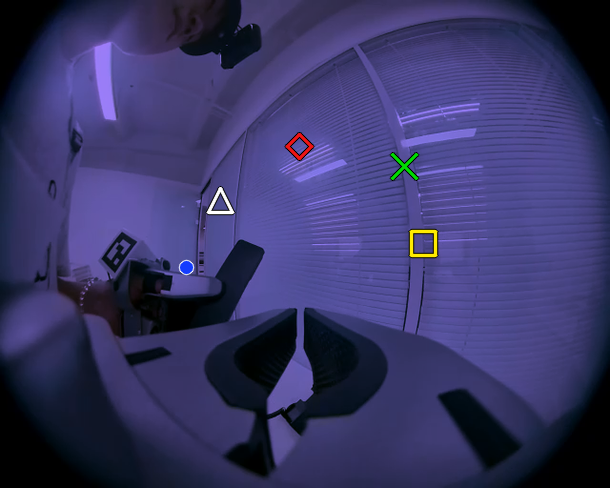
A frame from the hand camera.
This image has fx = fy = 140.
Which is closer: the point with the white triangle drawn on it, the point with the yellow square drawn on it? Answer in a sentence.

The closer one is the point with the yellow square drawn on it.

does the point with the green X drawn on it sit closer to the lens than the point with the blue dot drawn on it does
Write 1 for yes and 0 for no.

1

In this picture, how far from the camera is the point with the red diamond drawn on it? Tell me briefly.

Approximately 617 millimeters.

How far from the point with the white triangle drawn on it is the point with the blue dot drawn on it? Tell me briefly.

~1794 millimeters

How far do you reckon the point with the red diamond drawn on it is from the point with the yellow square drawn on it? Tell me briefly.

Best guess: 649 millimeters.

